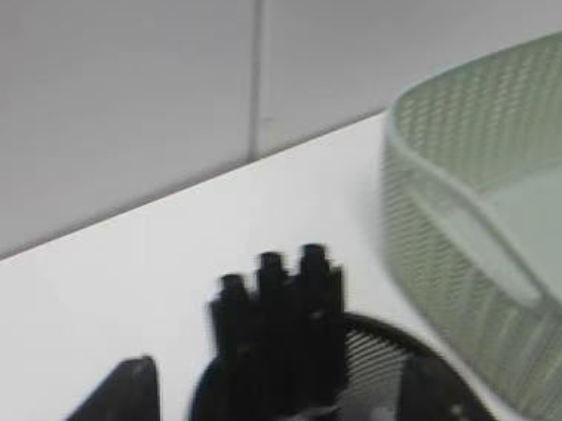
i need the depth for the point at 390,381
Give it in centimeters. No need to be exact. 22
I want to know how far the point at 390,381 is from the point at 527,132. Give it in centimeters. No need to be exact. 22
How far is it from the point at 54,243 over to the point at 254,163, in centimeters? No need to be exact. 12
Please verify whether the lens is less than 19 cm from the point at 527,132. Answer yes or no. No
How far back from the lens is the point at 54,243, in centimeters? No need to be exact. 36
